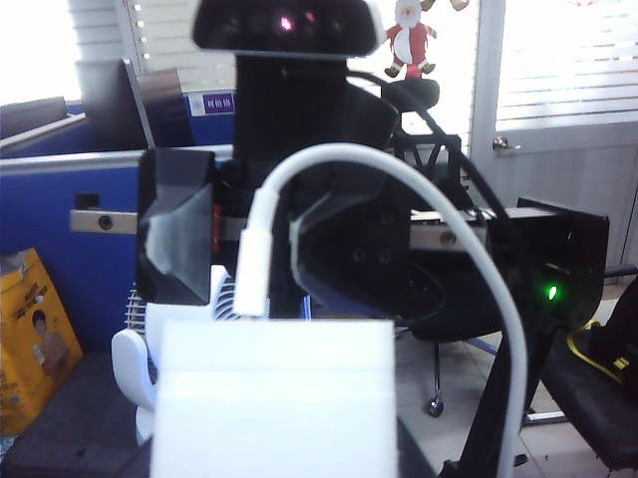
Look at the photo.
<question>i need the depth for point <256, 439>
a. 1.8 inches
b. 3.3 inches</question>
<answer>b</answer>
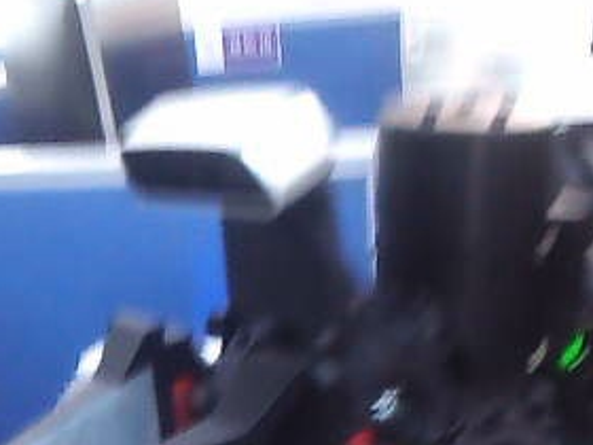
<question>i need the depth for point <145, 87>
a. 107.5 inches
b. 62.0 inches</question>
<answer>b</answer>
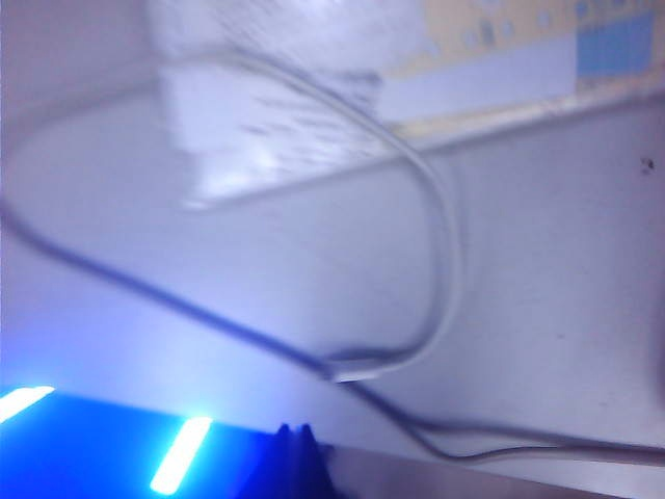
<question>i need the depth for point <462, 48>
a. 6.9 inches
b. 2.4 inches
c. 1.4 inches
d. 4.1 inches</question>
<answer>a</answer>
